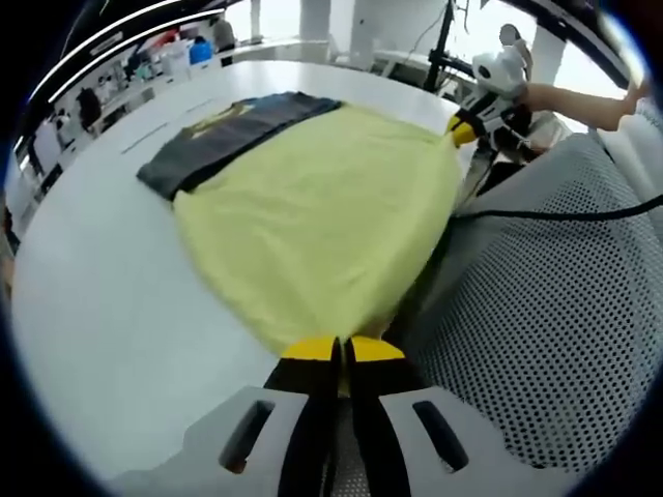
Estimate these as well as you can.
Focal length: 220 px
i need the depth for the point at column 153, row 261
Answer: 15.1 centimeters.
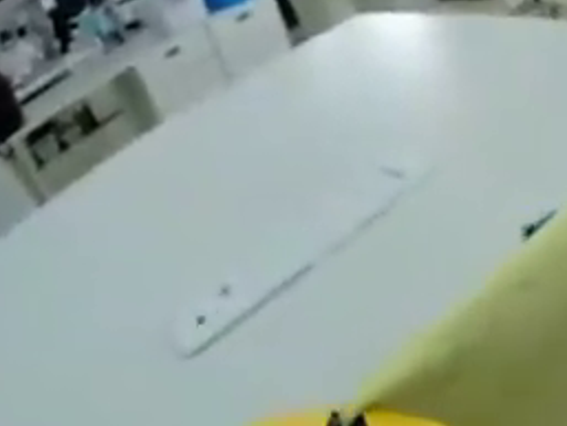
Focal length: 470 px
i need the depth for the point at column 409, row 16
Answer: 92.4 centimeters.
